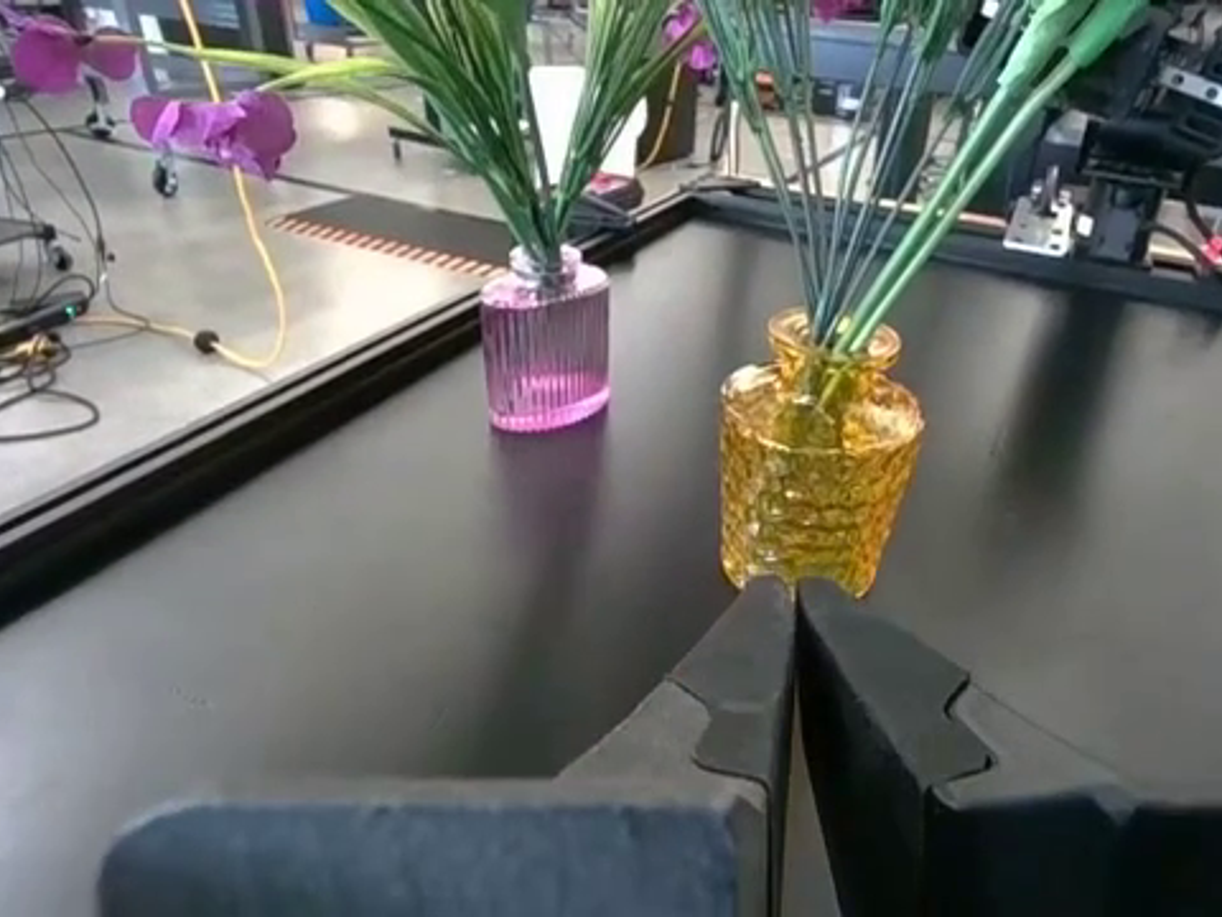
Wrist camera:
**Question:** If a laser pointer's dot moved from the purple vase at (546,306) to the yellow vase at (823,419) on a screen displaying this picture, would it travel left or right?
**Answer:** right

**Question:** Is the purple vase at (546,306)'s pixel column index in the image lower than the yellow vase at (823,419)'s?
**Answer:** yes

